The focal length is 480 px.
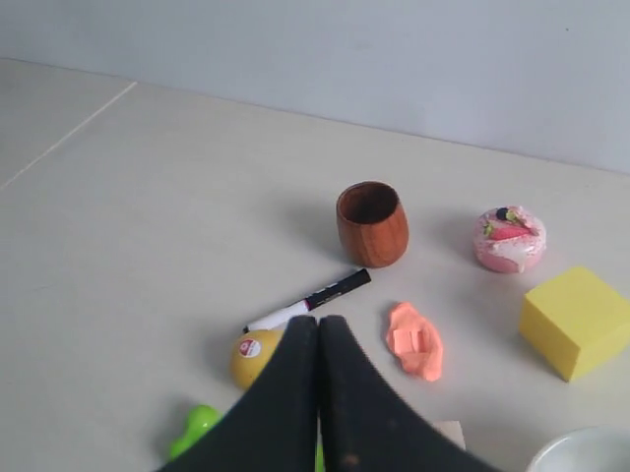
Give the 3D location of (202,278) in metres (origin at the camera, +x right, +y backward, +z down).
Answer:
(-0.131, -0.575, 0.073)

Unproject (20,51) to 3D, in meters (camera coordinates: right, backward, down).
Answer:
(-0.680, -1.135, -0.384)

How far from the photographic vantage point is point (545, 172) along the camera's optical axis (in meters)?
0.577

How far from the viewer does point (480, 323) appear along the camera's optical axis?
46.4 cm

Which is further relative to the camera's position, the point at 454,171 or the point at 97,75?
the point at 97,75

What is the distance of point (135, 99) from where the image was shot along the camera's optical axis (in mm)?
905

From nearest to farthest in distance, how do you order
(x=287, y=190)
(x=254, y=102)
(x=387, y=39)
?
1. (x=387, y=39)
2. (x=287, y=190)
3. (x=254, y=102)

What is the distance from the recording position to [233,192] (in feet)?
2.196

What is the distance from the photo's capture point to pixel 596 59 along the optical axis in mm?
478

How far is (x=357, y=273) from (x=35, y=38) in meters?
0.945

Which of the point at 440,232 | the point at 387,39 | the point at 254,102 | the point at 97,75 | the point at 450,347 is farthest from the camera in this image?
the point at 97,75

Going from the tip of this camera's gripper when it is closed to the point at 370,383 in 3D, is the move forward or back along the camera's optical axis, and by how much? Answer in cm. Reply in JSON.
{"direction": "back", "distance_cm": 3.7}

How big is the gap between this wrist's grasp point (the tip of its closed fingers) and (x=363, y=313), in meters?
0.385

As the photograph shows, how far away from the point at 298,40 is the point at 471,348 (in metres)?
0.452

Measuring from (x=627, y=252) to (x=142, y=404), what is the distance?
0.502 meters

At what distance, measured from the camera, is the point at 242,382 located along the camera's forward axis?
43.2 cm

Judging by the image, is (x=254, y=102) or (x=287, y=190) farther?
(x=254, y=102)

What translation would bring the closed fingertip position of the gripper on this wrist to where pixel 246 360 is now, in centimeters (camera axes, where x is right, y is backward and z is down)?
(-6.0, -30.7, 9.3)

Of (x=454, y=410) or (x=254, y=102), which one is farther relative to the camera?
(x=254, y=102)

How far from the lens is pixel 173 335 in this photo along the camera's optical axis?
20.83 inches

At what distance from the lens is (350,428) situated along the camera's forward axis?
0.070 m

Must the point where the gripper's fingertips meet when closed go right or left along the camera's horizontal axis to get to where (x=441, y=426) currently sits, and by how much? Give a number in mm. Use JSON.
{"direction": "right", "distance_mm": 89}

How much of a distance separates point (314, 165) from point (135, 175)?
28.0 cm

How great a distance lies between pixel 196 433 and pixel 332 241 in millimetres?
250

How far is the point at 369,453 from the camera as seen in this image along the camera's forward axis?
2.47 inches

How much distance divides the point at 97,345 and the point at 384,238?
0.337 meters

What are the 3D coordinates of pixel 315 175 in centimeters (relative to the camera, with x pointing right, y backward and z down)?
(0.3, -65.8, -5.6)
